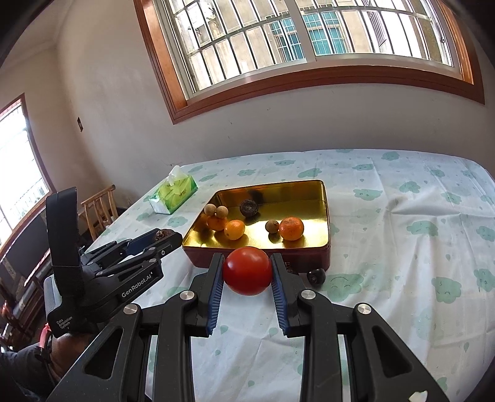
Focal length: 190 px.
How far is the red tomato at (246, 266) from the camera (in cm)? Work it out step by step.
Actual size ≈ 2.9 cm
Edges: (246, 246), (248, 295)
Size in the image = √((248 - 246)² + (295 - 246)²) = 49 px
Distance = focal length · actual size / size in the image = 190 · 2.9 / 49 = 11.2 cm
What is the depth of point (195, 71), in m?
0.893
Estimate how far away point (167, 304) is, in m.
0.070
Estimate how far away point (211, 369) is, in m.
0.168
